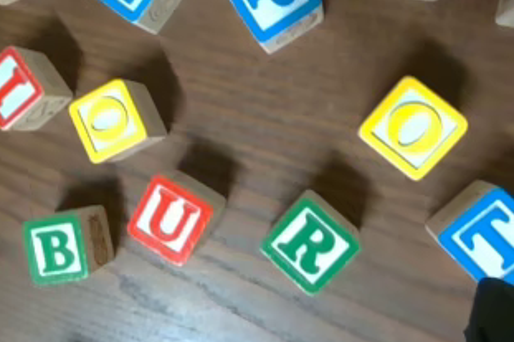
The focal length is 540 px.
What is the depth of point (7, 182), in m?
0.289
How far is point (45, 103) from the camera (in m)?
0.256
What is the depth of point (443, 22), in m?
0.227
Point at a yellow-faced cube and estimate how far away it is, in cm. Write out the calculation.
Location: (412, 129)
Edges: (382, 102), (446, 155)
Size in the image = sqrt((446 - 382)^2 + (155 - 102)^2) = 83 px
Physical size ≈ 3.0 cm
Distance from the camera = focal length * physical size / size in the image = 540 * 3.0 / 83 = 19.5 cm
